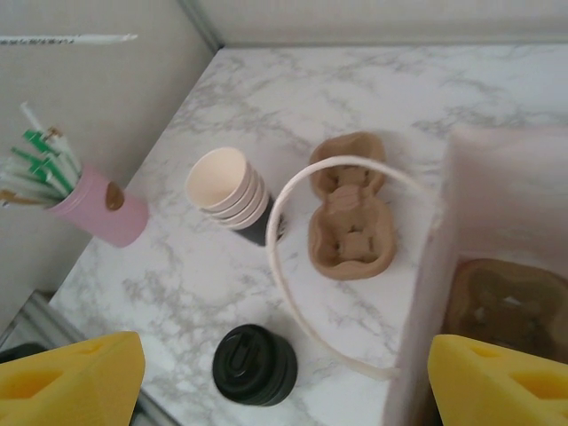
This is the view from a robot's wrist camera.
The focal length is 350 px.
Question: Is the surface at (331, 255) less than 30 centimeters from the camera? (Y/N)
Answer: N

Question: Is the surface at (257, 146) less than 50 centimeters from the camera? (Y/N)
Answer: N

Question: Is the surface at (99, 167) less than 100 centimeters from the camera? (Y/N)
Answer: Y

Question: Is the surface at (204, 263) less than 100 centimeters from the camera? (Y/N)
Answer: Y

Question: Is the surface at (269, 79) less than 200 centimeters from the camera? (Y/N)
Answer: Y

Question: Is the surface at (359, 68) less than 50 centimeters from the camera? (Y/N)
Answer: N

